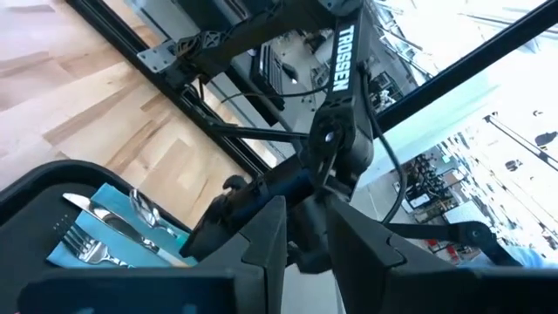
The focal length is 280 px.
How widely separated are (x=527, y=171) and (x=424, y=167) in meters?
1.341

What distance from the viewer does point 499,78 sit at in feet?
11.073

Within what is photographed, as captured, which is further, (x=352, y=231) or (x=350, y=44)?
(x=350, y=44)

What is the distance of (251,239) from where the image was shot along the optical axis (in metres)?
0.071

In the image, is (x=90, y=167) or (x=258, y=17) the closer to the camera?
(x=90, y=167)

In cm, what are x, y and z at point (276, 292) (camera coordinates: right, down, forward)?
(-0.1, 3.7, 8.0)

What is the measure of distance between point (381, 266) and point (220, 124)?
2.187ft

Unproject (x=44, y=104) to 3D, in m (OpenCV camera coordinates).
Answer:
(-0.330, -0.079, 0.389)

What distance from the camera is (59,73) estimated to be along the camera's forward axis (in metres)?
0.437

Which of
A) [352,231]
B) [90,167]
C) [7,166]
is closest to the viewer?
[352,231]

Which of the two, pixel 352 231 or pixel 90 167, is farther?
pixel 90 167

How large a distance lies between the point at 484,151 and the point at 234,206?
4957mm

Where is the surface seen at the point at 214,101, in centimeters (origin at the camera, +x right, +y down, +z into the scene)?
(-18.2, -16.2, 77.4)

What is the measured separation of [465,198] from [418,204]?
0.684 m

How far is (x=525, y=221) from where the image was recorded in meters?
3.964

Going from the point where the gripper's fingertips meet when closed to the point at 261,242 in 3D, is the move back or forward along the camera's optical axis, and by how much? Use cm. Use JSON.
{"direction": "back", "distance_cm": 4.1}

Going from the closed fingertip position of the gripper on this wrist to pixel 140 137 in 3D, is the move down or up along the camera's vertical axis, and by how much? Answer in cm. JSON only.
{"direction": "up", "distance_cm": 6.1}

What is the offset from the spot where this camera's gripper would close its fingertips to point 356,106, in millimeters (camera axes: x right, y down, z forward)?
(67, -75, 182)

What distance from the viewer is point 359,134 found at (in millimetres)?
288

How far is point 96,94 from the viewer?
1.547 ft

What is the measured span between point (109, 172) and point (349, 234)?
0.397 meters

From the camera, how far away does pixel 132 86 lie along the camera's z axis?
1.829 feet

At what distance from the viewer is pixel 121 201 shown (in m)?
0.383

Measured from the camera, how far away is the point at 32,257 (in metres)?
0.286

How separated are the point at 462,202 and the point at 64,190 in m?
5.193

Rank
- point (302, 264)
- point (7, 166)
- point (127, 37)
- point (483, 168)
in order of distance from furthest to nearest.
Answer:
point (483, 168), point (127, 37), point (7, 166), point (302, 264)

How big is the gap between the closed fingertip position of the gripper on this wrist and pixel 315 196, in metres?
0.183
